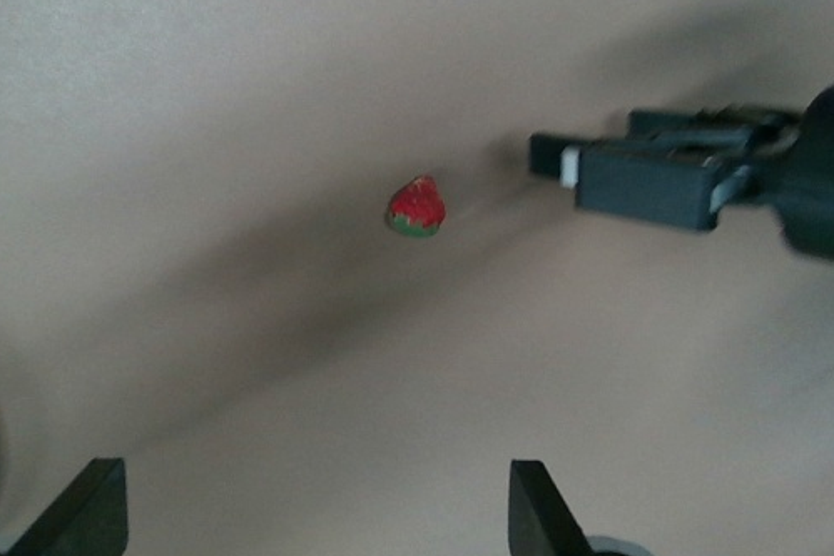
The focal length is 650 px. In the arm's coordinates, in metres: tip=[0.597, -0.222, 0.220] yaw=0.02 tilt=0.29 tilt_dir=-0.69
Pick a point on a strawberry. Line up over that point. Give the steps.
Strawberry: at (417, 207)
Going straight down, the gripper lands at: (256, 234)
Error right in the image ≈ 0.090 m
Error up in the image ≈ 0.014 m
Image right, in the arm's axes = (cos(yaw), sin(yaw)) = (cos(0.02), sin(0.02)) = (1.000, 0.020)
Image up, in the arm's axes = (-sin(yaw), cos(yaw)) = (-0.020, 1.000)
Move = error right · image right + error up · image up = 0.090 · (1.000, 0.020) + 0.014 · (-0.020, 1.000) = (0.090, 0.016) m
New position = tip + move = (0.597, -0.222) + (0.090, 0.016) = (0.687, -0.206) m
Distance to move = √(0.090² + 0.016²) = 0.091 m
Lined up to begin with (within 0.02 m)? 0.091 ≥ 0.02, so no
